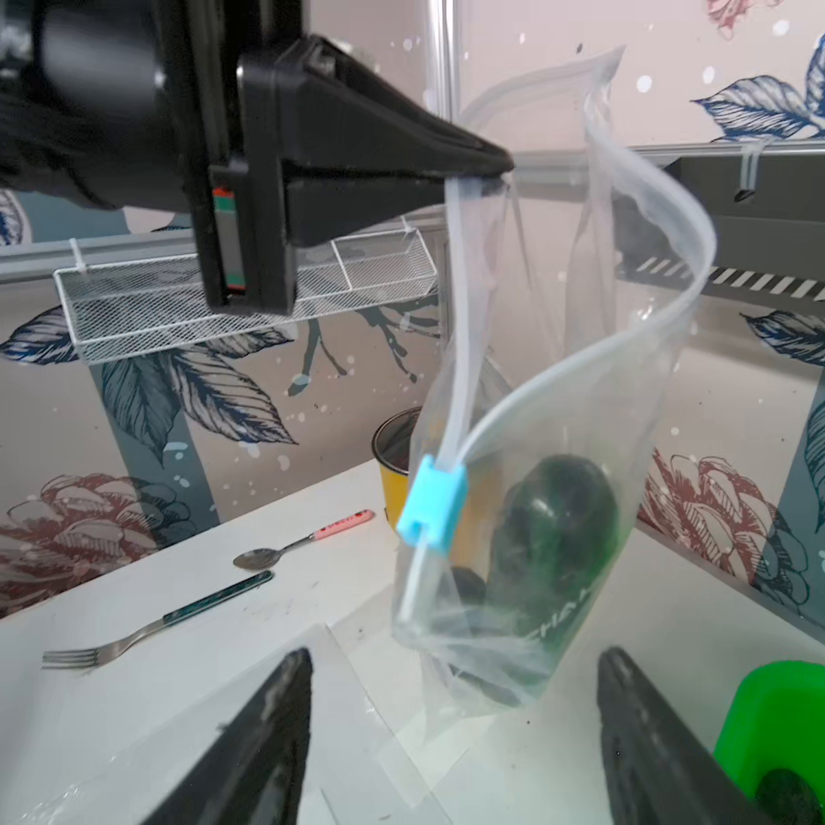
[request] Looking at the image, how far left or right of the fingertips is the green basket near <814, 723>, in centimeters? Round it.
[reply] Right by 26 cm.
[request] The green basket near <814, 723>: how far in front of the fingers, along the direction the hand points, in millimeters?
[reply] Roughly 147 mm.
